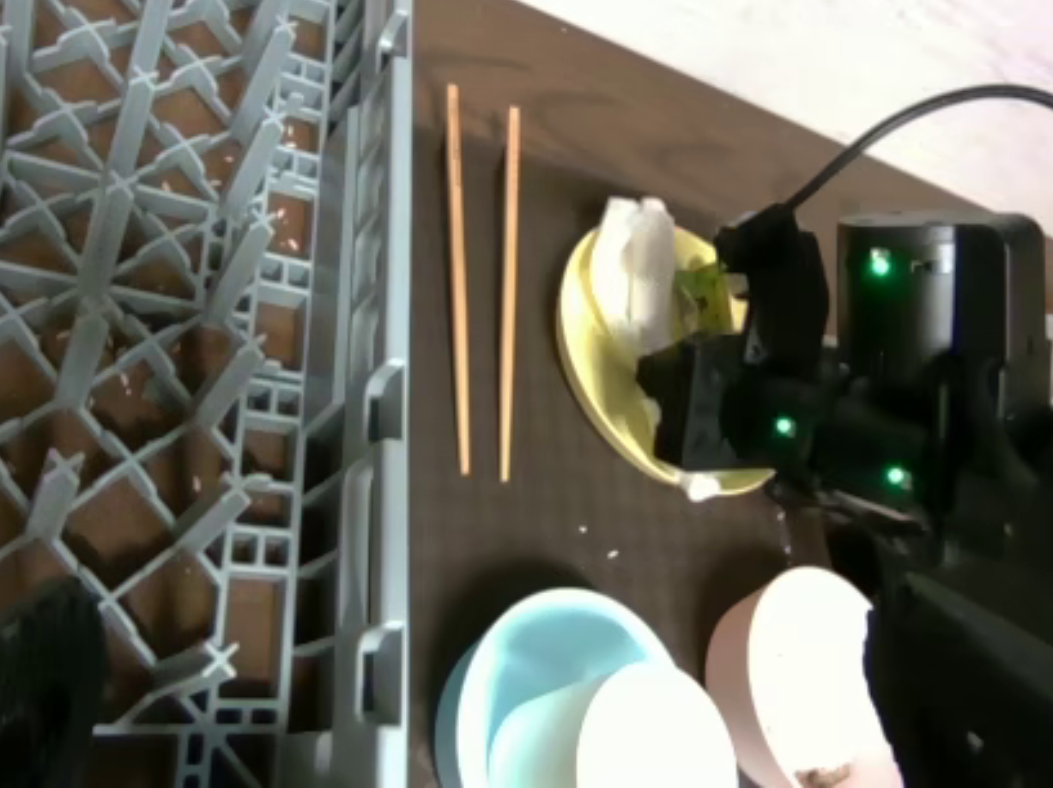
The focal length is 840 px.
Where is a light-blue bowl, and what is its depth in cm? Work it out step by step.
Position in the image: (567, 634)
Edge pixels: (436, 739), (626, 611)
Size in pixels = √((626 − 436)² + (739 − 611)²) = 229 px
Physical size ≈ 10.0 cm
Depth = focal length × physical size ÷ size in pixels = 840 × 10.0 ÷ 229 = 36.7 cm
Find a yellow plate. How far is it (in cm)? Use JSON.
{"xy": [608, 392], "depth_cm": 48.2}
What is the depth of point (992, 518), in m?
0.291
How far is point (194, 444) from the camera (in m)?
0.354
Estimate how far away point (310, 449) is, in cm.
37.1
